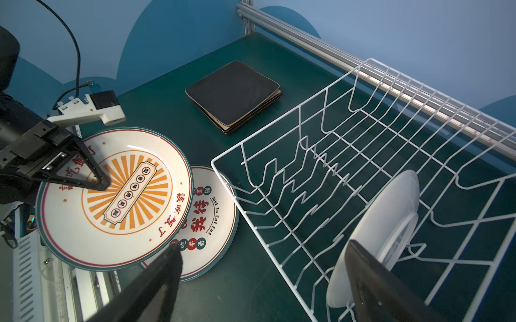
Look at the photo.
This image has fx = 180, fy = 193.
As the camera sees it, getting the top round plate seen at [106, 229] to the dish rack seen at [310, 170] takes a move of 13.0 inches to the right, 2.4 inches up and 5.9 inches forward.
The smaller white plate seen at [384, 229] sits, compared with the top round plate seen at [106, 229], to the right in the photo.
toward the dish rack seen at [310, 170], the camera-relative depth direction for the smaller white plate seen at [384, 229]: farther
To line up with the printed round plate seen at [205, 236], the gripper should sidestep left.
